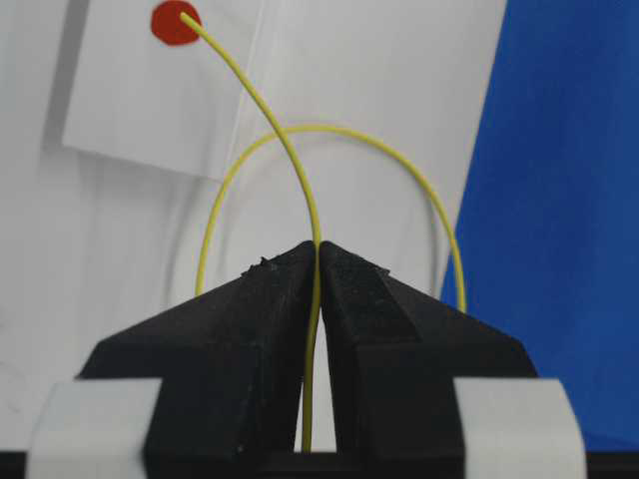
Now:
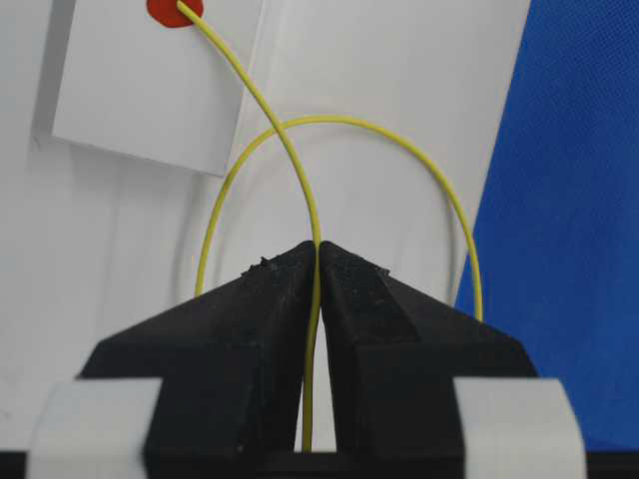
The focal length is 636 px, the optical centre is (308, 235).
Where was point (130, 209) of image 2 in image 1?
[133, 212]
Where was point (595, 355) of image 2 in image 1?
[573, 350]
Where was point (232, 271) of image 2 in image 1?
[231, 271]
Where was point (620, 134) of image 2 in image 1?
[591, 140]
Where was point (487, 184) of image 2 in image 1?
[468, 187]
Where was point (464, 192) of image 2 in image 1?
[446, 193]
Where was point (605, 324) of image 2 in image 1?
[582, 320]
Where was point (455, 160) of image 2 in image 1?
[437, 165]
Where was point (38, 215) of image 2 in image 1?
[47, 217]
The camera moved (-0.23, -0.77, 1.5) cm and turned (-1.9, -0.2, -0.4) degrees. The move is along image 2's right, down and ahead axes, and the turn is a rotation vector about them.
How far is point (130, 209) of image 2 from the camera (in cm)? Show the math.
Match in image 1: (133, 212)
Lens distortion: small
Corrected for the turn = (133, 212) rotated by (1.9, 0.2, 0.4) degrees = (135, 190)
Parallax in y = 190 − 209 = -19 px
Pixels from centre = 190 − 235 = -45 px
Depth = (focal length × move down − pixels from centre × move ahead) / parallax = (636 × (-0.77) − (-45) × 1.5) / (-19) = (-489.72 − (-67.5)) / (-19) = -422.22 / (-19) = 22.2 cm
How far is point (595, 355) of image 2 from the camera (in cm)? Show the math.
Match in image 1: (573, 350)
Lens distortion: small
Corrected for the turn = (573, 350) rotated by (1.9, 0.2, 0.4) degrees = (573, 330)
Parallax in y = 330 − 355 = -25 px
Pixels from centre = 330 − 235 = 95 px
Depth = (focal length × move down − pixels from centre × move ahead) / parallax = (636 × (-0.77) − 95 × 1.5) / (-25) = (-489.72 − 142.5) / (-25) = -632.22 / (-25) = 25.3 cm
